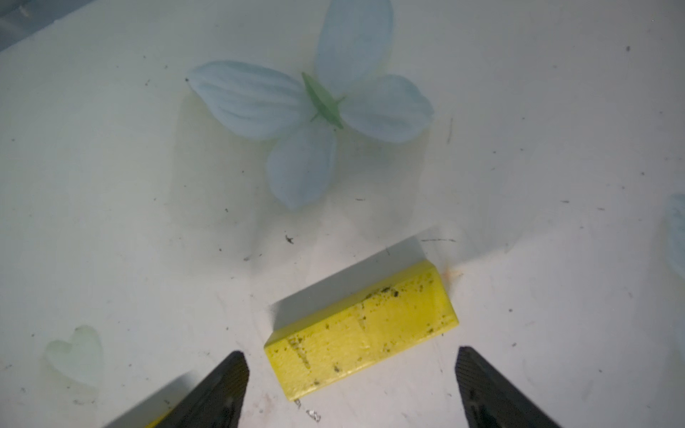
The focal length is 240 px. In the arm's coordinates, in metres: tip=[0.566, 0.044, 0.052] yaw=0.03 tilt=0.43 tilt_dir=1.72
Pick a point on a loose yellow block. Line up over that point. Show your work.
Loose yellow block: at (361, 331)
Spot straight below the gripper: (349, 331)
Offset right in the image ≈ 0.006 m
Offset up in the image ≈ 0.001 m
Image right, in the arm's axes = (cos(yaw), sin(yaw)) = (cos(0.03), sin(0.03)) = (1.000, 0.030)
Image up, in the arm's axes = (-sin(yaw), cos(yaw)) = (-0.030, 1.000)
Move = offset right * image right + offset up * image up = 0.006 * (1.000, 0.030) + 0.001 * (-0.030, 1.000) = (0.006, 0.001) m
Target = tip + move = (0.566, 0.044) + (0.006, 0.001) = (0.572, 0.045) m
Length of the move = sqrt(0.006^2 + 0.001^2) = 0.006 m
Lined up before the move (within 0.02 m)? 0.006 < 0.02, so yes
